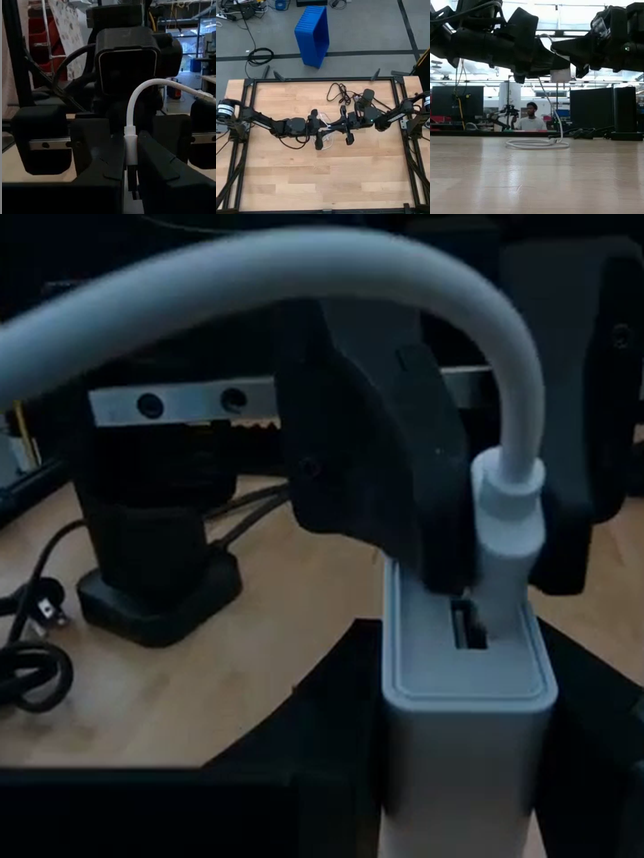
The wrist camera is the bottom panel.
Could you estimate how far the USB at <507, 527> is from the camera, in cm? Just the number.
7.3
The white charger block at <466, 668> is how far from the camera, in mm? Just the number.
76
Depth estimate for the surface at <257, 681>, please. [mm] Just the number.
312
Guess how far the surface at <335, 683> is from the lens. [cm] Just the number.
7.7
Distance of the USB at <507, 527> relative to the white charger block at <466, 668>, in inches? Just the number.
0.8
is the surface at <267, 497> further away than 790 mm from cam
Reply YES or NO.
NO.
